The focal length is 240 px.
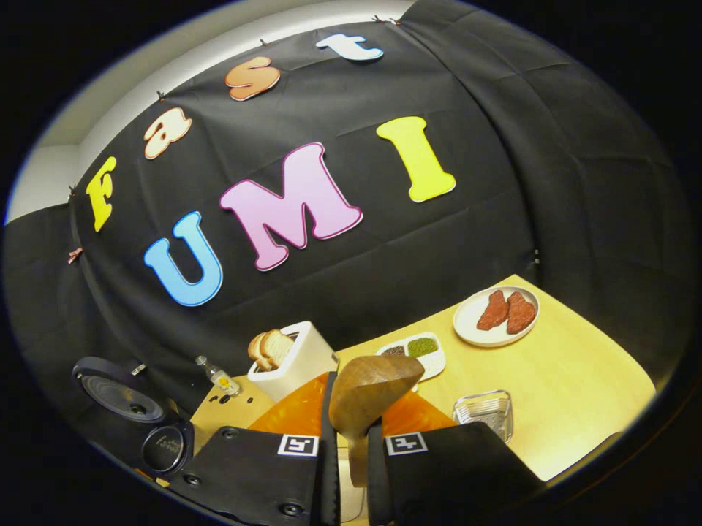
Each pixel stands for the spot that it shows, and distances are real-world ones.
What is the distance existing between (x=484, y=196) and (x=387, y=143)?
0.37 meters

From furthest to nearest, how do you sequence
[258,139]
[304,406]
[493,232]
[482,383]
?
[493,232], [258,139], [482,383], [304,406]

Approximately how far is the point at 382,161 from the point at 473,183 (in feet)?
1.02

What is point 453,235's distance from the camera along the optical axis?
68.4 centimetres

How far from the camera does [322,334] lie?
727 millimetres

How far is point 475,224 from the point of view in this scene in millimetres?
681

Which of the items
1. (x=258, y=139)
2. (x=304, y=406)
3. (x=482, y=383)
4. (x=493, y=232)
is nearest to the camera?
(x=304, y=406)

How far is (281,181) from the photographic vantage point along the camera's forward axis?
62.1cm

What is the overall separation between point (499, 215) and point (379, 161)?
1.494 ft

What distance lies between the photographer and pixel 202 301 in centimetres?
67.5

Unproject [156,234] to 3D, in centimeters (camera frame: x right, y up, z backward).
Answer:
(-68.2, 11.9, -60.9)

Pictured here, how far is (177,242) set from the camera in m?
0.63

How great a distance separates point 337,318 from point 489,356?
0.47 metres

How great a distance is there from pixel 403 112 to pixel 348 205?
412mm

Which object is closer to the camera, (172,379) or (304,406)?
(304,406)

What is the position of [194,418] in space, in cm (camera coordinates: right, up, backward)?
(-58.0, -65.1, -52.4)

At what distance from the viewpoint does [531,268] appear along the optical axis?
2.387 ft

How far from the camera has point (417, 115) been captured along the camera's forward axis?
23.68 inches

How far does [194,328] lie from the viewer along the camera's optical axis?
0.70 m

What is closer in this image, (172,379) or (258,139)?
(258,139)

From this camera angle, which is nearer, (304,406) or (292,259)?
(304,406)

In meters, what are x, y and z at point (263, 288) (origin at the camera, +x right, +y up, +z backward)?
(-0.269, -0.090, -0.683)

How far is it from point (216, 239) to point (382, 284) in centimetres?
54.1
